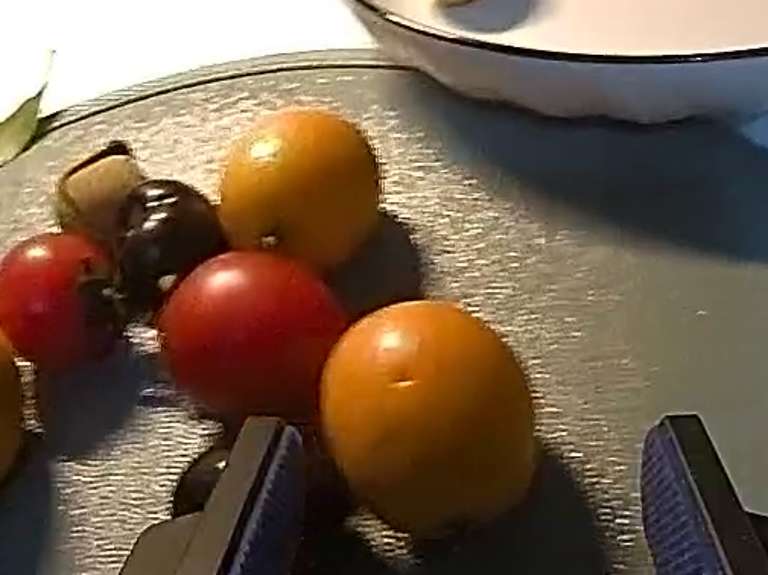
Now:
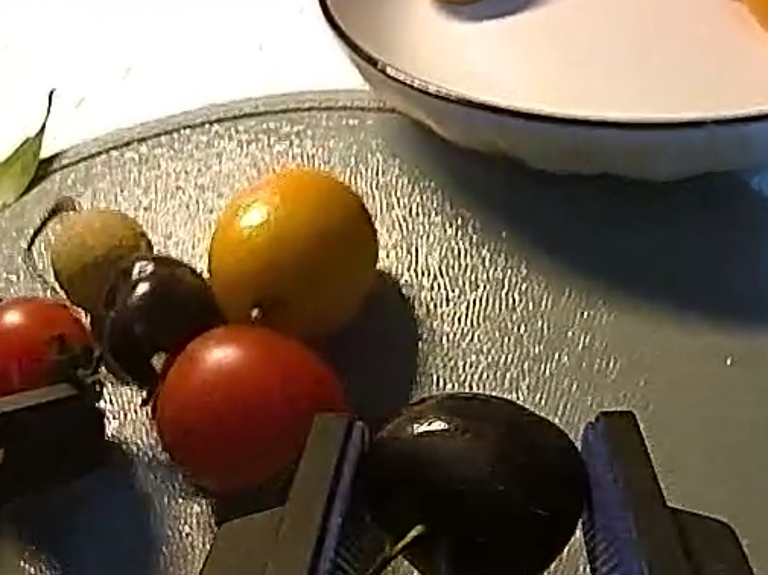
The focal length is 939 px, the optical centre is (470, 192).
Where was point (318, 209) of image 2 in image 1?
[327, 142]
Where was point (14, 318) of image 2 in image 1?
[37, 252]
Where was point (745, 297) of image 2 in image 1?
[737, 233]
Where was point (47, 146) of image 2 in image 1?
[47, 106]
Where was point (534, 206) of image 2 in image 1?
[533, 149]
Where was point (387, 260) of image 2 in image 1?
[388, 201]
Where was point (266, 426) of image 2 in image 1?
[270, 349]
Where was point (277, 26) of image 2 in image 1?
out of view
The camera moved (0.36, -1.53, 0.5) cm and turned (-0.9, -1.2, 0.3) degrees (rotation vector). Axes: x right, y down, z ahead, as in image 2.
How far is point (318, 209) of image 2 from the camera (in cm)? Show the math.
In image 1: (327, 142)
Lens distortion: small
Without the rotation = (327, 142) rotated by (0.9, 1.2, -0.3) degrees = (347, 128)
Parallax in y = 128 - 209 = -81 px
Pixels from centre = 128 - 192 = -64 px
Depth = (focal length · move down - pixels from centre · move ahead) / parallax = (939 · (-1.53) - (-64) · 0.5) / (-81) = (-1436.67 - (-32)) / (-81) = -1404.67 / (-81) = 17.3 cm
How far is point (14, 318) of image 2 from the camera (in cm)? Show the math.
In image 1: (37, 252)
Lens distortion: too large to triangulate
Depth ≈ 16.3 cm
